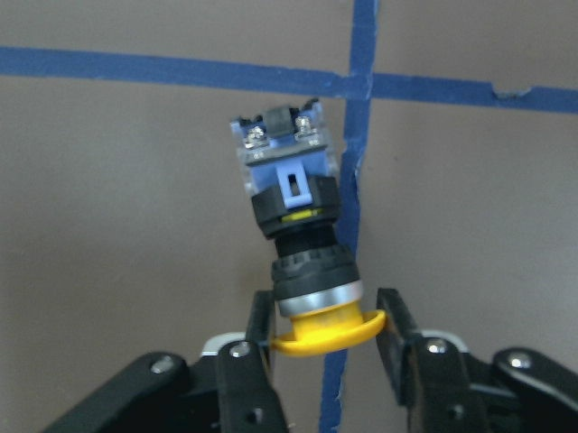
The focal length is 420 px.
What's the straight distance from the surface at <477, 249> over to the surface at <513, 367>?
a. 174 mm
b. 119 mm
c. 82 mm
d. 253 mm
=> c
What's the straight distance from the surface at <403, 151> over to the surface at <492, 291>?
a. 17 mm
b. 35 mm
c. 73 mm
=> c
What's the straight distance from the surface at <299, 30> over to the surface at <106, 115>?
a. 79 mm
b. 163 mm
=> a
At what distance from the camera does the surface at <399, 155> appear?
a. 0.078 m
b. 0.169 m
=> b
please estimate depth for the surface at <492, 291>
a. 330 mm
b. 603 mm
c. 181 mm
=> c
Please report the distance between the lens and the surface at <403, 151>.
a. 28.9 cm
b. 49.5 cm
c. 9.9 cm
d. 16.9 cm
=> d
